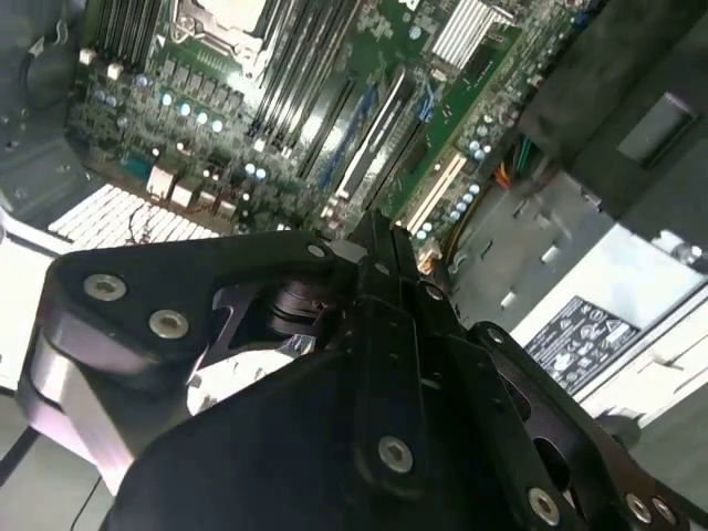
Range to the point at column 136, row 145?
1) 19.2cm
2) 66.7cm
3) 35.8cm
=> 3)
depth of the point at column 405, row 492
1) 6.1cm
2) 3.6cm
=> 1)
Distance of the point at column 447, row 131 from the lens?
1) 34.0cm
2) 17.9cm
3) 9.4cm
4) 5.0cm
=> 1)
From this vantage point, how far off is the point at column 16, row 459?
1) 129.7cm
2) 435.3cm
3) 797.6cm
4) 237.6cm
=> 1)
How far would I have to move to get from the point at column 136, row 145 to the point at column 405, row 492 in a straight line?
1) 17.7cm
2) 8.4cm
3) 78.7cm
4) 37.3cm
=> 4)
Depth of the point at column 479, row 492 from the viewer?
1) 4.1cm
2) 7.1cm
=> 2)
